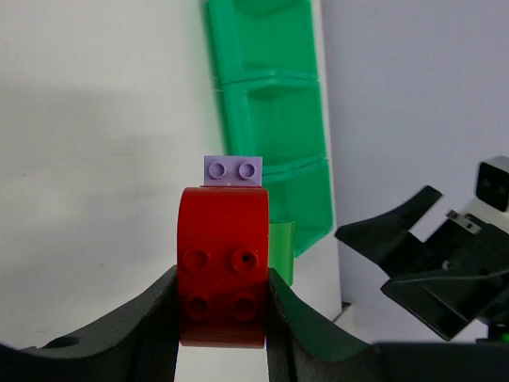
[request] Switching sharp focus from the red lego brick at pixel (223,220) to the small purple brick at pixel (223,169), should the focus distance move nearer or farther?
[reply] Farther.
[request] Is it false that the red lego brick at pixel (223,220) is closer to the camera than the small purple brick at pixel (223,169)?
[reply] No.
